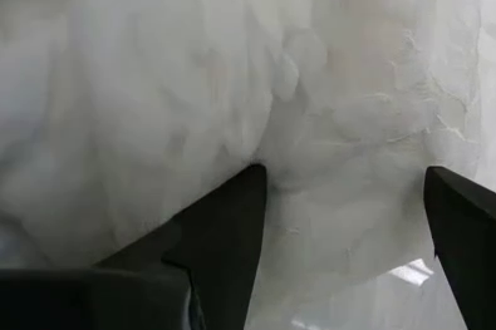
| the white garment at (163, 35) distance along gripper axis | 0.6 centimetres |
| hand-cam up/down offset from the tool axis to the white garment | up 4.0 centimetres |
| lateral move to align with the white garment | left 4.5 centimetres |
